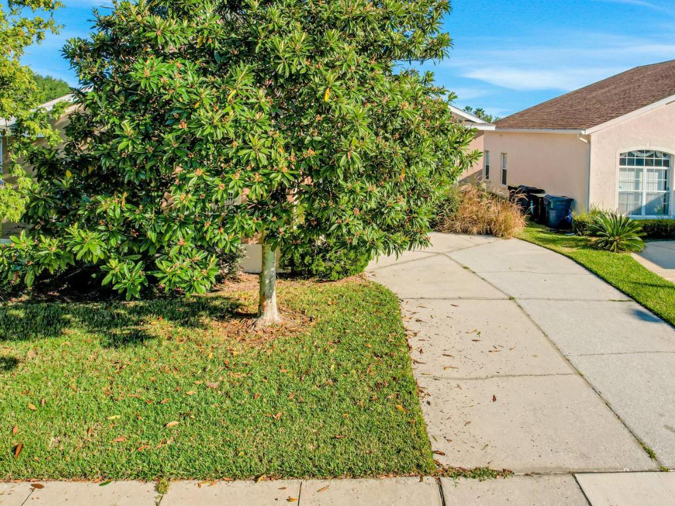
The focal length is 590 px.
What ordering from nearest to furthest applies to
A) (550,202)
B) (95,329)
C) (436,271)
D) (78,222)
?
1. (78,222)
2. (95,329)
3. (436,271)
4. (550,202)

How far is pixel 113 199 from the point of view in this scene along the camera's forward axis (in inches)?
236

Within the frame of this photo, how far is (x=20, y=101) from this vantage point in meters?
9.33

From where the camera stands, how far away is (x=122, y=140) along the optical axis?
5.76 metres

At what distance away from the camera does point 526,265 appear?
12.9 meters

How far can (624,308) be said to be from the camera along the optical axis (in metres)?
9.78

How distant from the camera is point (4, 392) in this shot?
6.74 metres

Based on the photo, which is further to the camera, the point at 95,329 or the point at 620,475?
the point at 95,329

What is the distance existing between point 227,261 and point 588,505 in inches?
304

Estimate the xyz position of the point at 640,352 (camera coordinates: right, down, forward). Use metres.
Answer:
(4.04, 1.33, 7.87)

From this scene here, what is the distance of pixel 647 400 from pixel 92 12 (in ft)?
24.9

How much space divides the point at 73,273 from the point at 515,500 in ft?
27.1

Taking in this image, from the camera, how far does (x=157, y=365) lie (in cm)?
734

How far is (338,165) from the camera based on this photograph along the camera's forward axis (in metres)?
5.93

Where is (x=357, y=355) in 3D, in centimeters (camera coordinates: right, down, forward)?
(25, 132, 762)

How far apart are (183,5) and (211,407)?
430cm

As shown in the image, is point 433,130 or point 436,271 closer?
point 433,130

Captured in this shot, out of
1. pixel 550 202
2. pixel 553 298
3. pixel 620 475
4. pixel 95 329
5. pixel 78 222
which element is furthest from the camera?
pixel 550 202

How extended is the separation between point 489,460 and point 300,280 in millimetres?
6367

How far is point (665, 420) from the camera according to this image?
6.05 m

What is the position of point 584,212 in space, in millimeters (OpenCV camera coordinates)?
(7271, -1189, 17408)

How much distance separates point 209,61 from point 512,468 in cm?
520

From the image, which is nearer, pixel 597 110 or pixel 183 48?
pixel 183 48
